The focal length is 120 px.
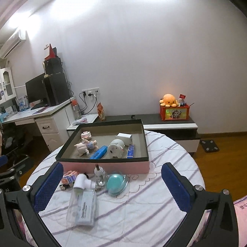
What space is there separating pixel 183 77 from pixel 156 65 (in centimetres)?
34.4

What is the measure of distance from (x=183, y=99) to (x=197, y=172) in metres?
1.206

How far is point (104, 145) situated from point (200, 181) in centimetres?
33.2

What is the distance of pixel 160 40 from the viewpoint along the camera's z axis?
3.428 feet

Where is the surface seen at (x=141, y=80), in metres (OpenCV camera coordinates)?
(0.218, -0.501, 1.294)

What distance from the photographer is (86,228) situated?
162mm

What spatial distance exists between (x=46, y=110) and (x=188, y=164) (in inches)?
51.61

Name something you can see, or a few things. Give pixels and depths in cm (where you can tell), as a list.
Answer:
- white charger [124, 137]: 40.3 cm
- small glass bottle [99, 174]
- white striped cloth [152, 209]: 19.9 cm
- white cap [81, 182]: 24.0 cm
- orange box [174, 112]: 118.4 cm

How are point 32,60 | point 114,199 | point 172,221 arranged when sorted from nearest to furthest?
point 172,221
point 114,199
point 32,60

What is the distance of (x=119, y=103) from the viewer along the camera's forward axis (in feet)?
4.748

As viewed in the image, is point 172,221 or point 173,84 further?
point 173,84

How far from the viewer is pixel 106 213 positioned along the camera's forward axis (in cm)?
20.1

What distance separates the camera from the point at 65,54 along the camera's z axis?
1.213m

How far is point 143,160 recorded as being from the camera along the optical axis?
282 millimetres

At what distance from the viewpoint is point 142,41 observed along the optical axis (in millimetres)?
1080

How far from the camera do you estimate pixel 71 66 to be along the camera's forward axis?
1290 mm

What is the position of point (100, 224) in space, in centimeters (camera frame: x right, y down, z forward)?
(-4.2, 21.1, 17.4)

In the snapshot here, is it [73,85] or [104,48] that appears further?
[73,85]
